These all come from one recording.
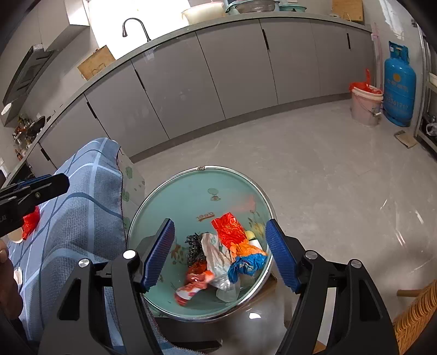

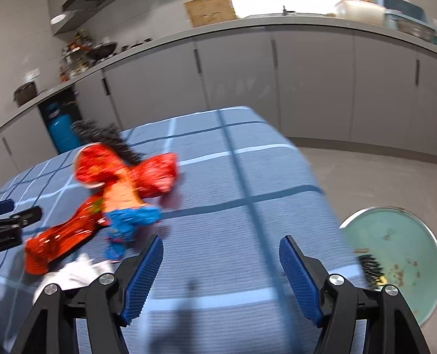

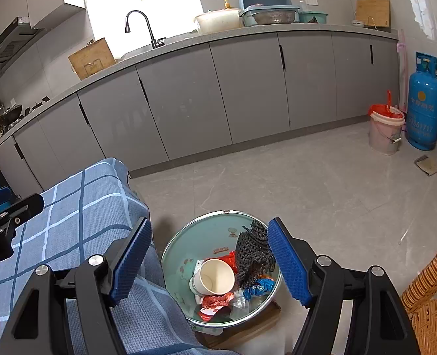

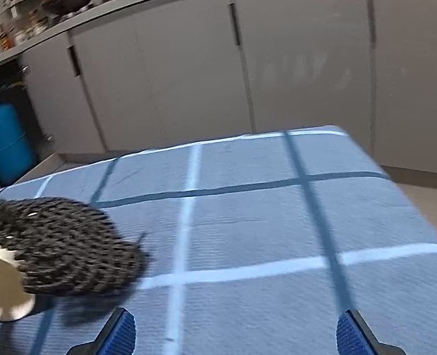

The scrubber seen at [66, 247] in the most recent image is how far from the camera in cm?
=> 20.7
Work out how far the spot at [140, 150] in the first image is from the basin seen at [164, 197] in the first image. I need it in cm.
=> 106.4
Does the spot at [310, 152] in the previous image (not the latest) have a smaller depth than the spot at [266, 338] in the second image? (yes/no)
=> no
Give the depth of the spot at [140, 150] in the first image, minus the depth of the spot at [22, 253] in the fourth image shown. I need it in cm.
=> 99.2
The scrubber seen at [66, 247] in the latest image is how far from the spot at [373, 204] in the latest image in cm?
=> 23.5
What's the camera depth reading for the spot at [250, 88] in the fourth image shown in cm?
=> 113.4
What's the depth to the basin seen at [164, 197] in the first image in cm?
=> 28.0
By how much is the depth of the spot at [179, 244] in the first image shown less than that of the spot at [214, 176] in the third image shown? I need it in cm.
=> 86.1
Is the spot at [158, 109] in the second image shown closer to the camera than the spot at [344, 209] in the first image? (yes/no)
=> no
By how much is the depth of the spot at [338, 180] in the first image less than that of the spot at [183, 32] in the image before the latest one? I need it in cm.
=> 68.8
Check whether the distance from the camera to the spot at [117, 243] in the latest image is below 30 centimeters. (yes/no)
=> yes
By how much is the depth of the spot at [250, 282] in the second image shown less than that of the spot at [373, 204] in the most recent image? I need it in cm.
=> 10.6
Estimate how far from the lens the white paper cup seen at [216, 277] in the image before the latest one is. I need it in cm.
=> 35.5
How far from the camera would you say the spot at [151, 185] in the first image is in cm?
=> 97.8
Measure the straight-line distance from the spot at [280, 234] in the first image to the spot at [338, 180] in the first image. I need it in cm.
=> 73.0
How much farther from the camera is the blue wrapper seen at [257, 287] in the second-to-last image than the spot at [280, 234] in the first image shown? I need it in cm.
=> 23.4
